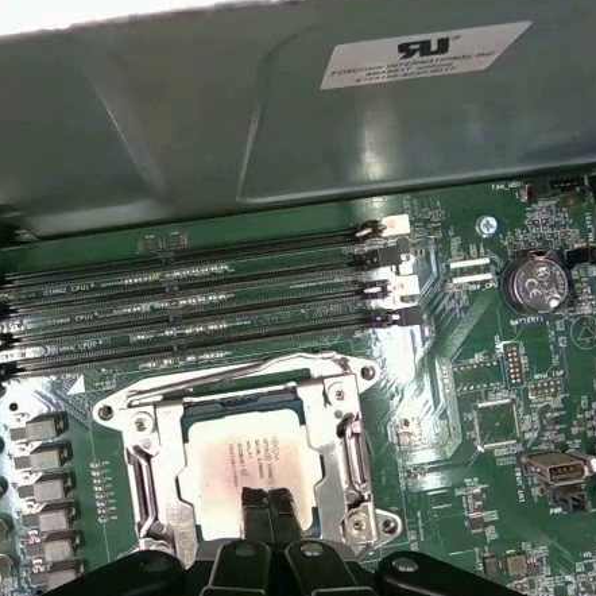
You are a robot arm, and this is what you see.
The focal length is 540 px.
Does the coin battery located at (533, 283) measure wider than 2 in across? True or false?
false
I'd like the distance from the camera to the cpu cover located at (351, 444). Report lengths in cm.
18.5 cm or so.
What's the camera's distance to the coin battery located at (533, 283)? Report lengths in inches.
That's 7.5 in.
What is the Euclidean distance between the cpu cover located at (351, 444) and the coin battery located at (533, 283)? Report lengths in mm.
That's roughly 87 mm.
